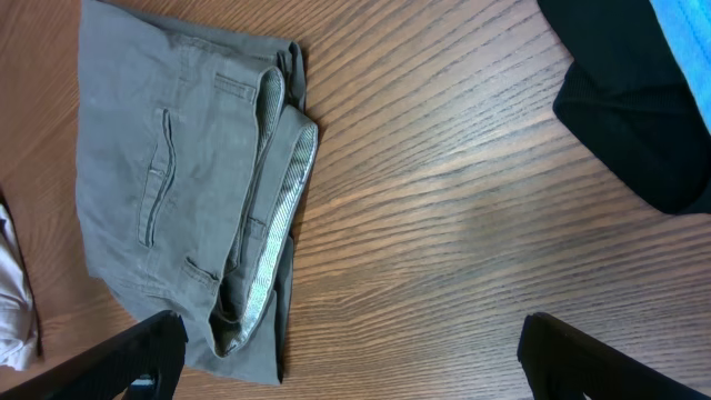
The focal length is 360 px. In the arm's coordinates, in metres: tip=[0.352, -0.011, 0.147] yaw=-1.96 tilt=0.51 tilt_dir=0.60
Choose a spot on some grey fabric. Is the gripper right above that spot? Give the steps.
Grey fabric: pixel (196, 146)
Where the gripper would land: (454, 218)
Offset right in the image ≈ -0.215 m
Offset up in the image ≈ 0.045 m
Image right, in the arm's axes = (cos(yaw), sin(yaw)) = (cos(-1.96), sin(-1.96)) = (-0.379, -0.925)
Image up, in the arm's axes = (-sin(yaw), cos(yaw)) = (0.925, -0.379)
Move = offset right × image right + offset up × image up = -0.215 × (-0.379, -0.925) + 0.045 × (0.925, -0.379) = (0.123, 0.182) m
Target = tip + move = (0.352, -0.011) + (0.123, 0.182) = (0.475, 0.171) m
Length of the move = √(0.123² + 0.182²) = 0.220 m
Lined up (within 0.02 m)? 0.220 ≥ 0.02, so no
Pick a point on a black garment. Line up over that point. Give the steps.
Black garment: pixel (623, 106)
Where the gripper would land: (454, 218)
Offset right in the image ≈ 0.081 m
Offset up in the image ≈ 0.068 m
Image right, in the arm's axes = (cos(yaw), sin(yaw)) = (cos(-1.96), sin(-1.96)) = (-0.379, -0.925)
Image up, in the arm's axes = (-sin(yaw), cos(yaw)) = (0.925, -0.379)
Move = offset right × image right + offset up × image up = 0.081 × (-0.379, -0.925) + 0.068 × (0.925, -0.379) = (0.032, -0.101) m
Target = tip + move = (0.352, -0.011) + (0.032, -0.101) = (0.384, -0.112) m
Length of the move = √(0.032² + (-0.101)²) = 0.106 m
Already lined up (within 0.02 m)? 0.106 ≥ 0.02, so no
